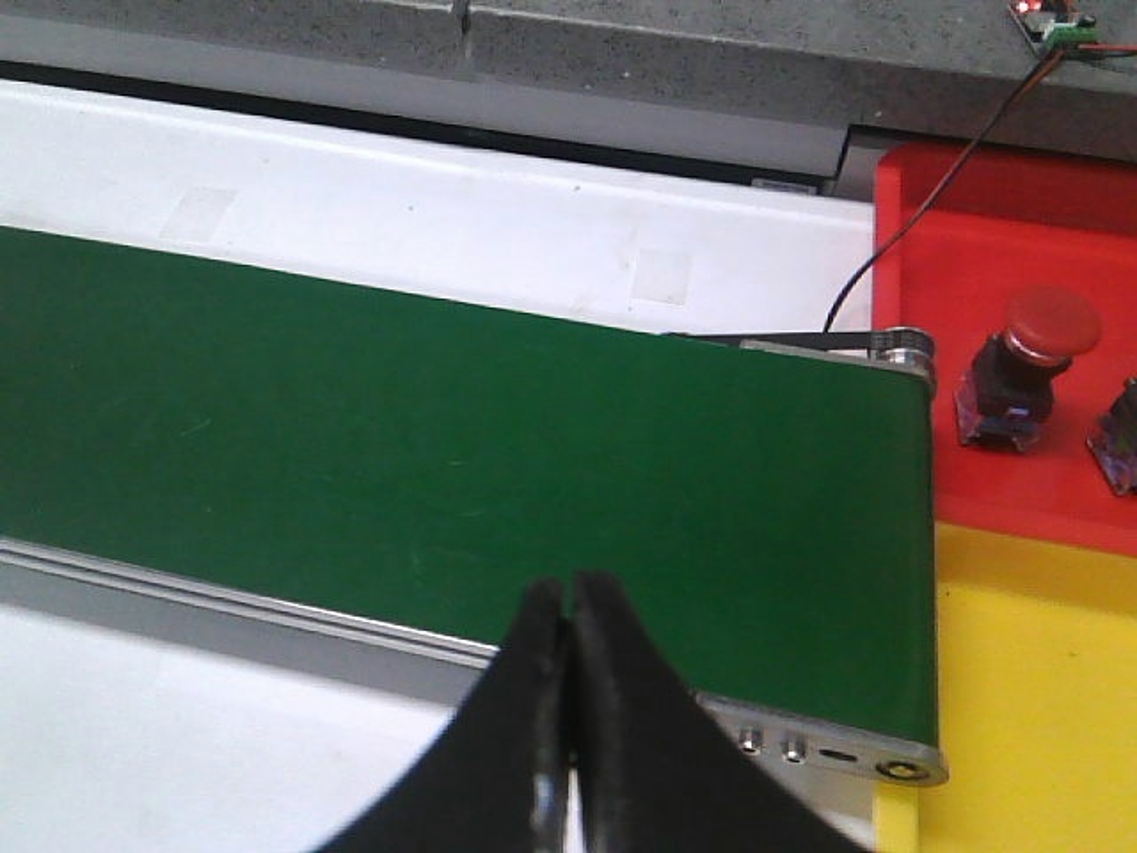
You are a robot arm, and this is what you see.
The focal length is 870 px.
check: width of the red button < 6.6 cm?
yes
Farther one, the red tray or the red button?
the red tray
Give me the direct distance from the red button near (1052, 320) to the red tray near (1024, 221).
around 17.2 cm
